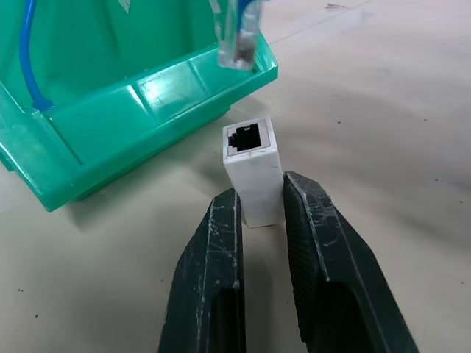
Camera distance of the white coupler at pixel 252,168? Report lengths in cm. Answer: roughly 9.0 cm
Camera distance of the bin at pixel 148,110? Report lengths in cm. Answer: roughly 11.6 cm
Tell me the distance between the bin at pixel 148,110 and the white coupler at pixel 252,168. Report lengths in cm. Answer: roughly 5.3 cm
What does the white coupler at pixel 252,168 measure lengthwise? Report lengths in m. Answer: roughly 0.038 m
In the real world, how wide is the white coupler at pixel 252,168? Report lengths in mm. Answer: roughly 16 mm
